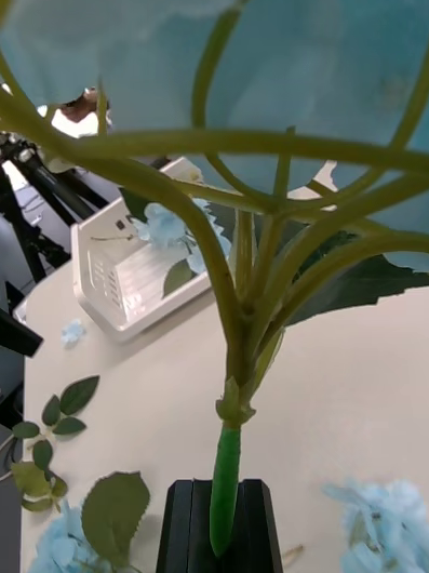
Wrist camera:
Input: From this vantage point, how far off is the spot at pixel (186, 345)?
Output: About 64.2 cm.
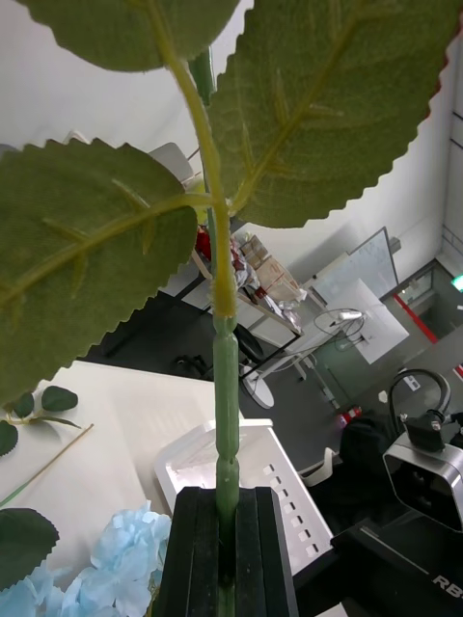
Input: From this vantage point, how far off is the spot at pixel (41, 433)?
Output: About 45.9 cm.
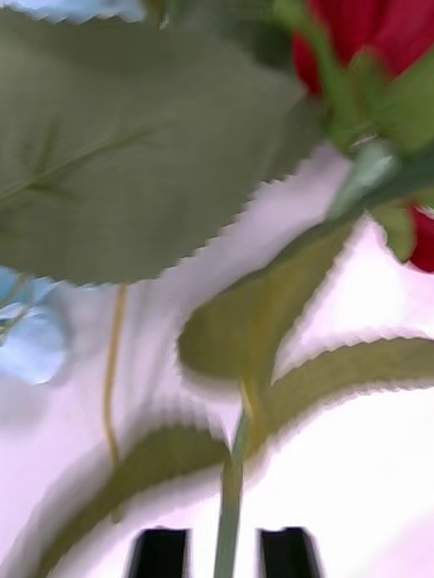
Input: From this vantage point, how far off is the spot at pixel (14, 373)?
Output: About 21.1 cm.
